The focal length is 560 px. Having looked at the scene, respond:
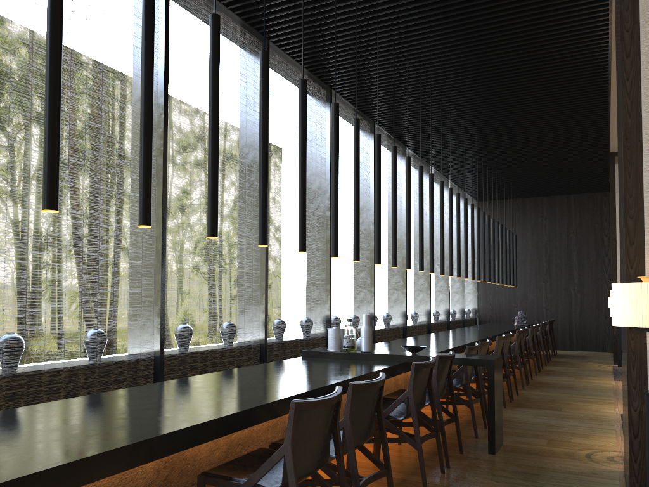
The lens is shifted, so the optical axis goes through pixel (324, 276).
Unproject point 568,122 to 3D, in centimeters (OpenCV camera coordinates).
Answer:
(370, -234, 851)

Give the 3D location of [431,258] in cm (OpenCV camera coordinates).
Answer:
(134, -23, 702)

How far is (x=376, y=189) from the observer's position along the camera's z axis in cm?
540

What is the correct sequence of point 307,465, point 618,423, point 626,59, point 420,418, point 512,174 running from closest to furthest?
point 307,465, point 626,59, point 420,418, point 618,423, point 512,174

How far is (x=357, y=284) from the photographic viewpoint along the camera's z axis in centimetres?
801

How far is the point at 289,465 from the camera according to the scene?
2.27 m

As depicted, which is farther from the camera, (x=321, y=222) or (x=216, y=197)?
(x=321, y=222)

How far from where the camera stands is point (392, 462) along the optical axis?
4.28 meters

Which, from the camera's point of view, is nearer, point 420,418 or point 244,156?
point 420,418

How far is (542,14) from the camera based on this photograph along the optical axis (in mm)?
5301

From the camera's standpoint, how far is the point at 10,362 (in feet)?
10.9

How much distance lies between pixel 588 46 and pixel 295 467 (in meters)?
5.70

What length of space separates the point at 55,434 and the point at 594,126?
8.88m

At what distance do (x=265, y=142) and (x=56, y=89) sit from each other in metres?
1.53

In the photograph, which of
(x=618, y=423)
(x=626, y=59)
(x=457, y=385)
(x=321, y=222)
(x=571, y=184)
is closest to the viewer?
(x=626, y=59)

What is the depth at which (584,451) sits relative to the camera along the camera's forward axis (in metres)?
4.60

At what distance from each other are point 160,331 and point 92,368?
632mm

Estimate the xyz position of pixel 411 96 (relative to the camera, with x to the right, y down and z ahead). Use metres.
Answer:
(1.14, -2.38, 7.40)

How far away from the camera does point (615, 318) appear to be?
8.98 feet

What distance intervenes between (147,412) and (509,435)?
11.9 ft

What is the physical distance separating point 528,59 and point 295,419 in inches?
221

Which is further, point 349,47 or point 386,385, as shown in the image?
point 349,47

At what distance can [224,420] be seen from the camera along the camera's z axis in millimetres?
2569
